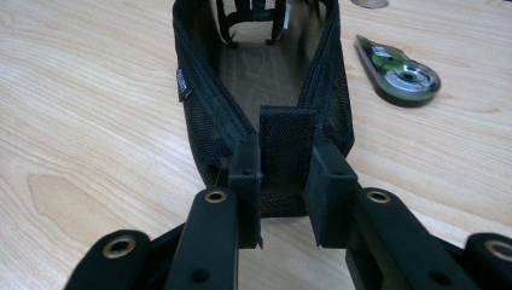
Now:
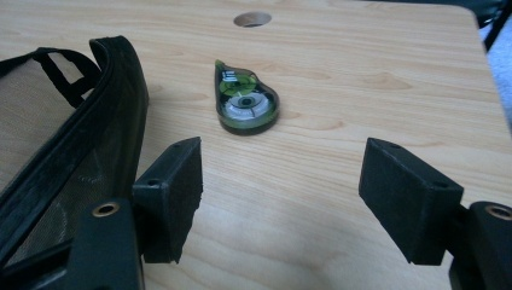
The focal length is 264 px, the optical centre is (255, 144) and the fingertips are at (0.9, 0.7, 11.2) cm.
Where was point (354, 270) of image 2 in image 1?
out of view
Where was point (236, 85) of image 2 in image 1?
[389, 61]
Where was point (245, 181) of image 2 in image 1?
[420, 146]
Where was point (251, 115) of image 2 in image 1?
[421, 88]
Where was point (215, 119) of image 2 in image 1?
[368, 88]
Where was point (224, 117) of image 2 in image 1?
[388, 87]
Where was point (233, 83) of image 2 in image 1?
[386, 59]
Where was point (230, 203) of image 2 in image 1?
[412, 162]
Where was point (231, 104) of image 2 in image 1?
[397, 76]
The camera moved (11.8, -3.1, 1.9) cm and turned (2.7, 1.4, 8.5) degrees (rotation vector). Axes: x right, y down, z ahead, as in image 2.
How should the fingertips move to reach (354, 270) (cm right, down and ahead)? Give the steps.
In image 1: out of view, so can't triangulate
Estimated depth ~ 12.9 cm
Right of the camera = (x - centre x) * depth / focal length = (354 - 255) * 12.9 / 264 = 4.8 cm
Down from the camera = (y - centre y) * depth / focal length = (270 - 144) * 12.9 / 264 = 6.2 cm
Offset = (right, down, depth) - fingertips = (4.8, 6.2, 12.9) - (0.9, 0.7, 11.2) = (3.9, 5.5, 1.7) cm
Is that point where the fingertips would close? no
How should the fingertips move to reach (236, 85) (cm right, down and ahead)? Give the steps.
In image 1: (389, 61)
Lens distortion: small
Corrected for the turn = (389, 61) rotated by (-2.7, -1.4, -8.5) degrees = (367, 57)
Shift in x = 367 - 236 = 131 px
Pixels from centre = 367 - 255 = 112 px
Depth = (focal length * move right - pixels from centre * move ahead) / shift = (264 * 11.8 - 112 * 1.9) / 131 = (3115.2 - 212.8) / 131 = 2902.4 / 131 = 22.2 cm
Right of the camera = (x - centre x) * depth / focal length = (236 - 255) * 22.2 / 264 = -1.6 cm
Down from the camera = (y - centre y) * depth / focal length = (85 - 144) * 22.2 / 264 = -5.0 cm
Offset = (right, down, depth) - fingertips = (-1.6, -5.0, 22.2) - (0.9, 0.7, 11.2) = (-2.5, -5.7, 11.0) cm
Is that point where the fingertips would close? no
